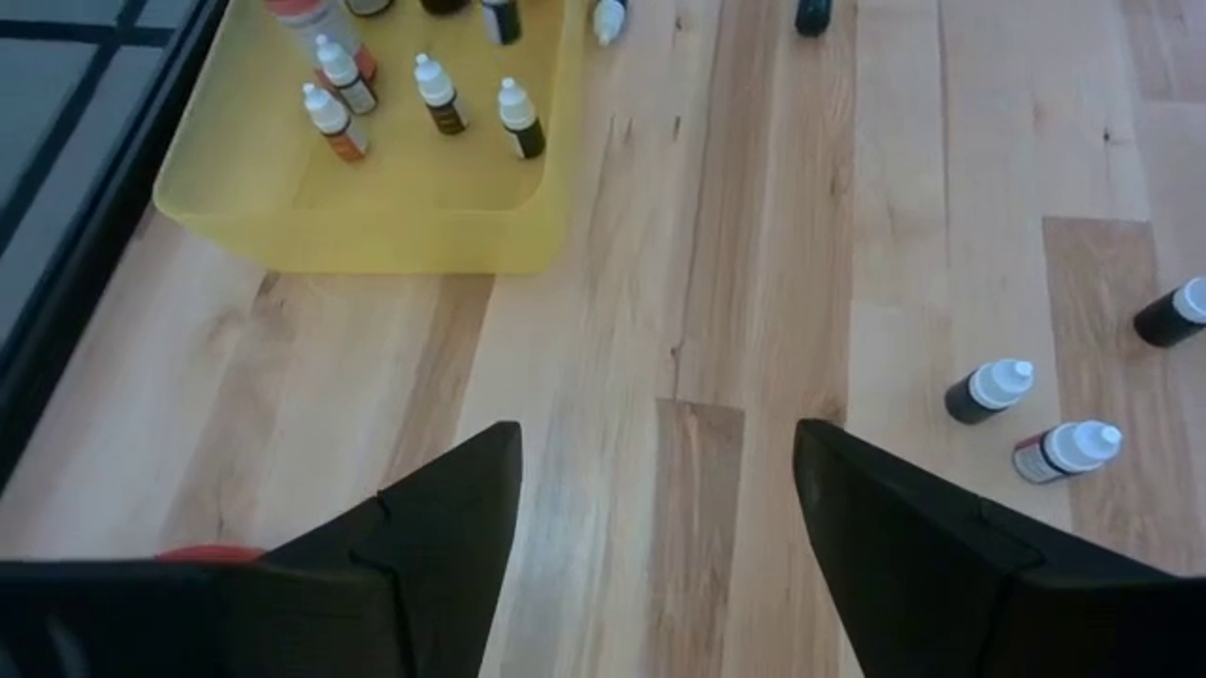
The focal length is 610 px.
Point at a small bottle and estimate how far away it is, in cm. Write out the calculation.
Location: (1069, 451)
Opposite edges: (1014, 463), (1121, 436)
Size in pixels = sqrt((1121 - 1014)^2 + (463 - 436)^2) = 110 px
Physical size: about 4.3 cm
Distance from the camera = focal length * physical size / size in pixels = 610 * 4.3 / 110 = 23.8 cm
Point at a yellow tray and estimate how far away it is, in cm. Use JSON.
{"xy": [458, 225], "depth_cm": 26.8}
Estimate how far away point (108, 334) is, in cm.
32.9
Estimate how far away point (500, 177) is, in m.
0.34
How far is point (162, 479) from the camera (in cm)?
29.4
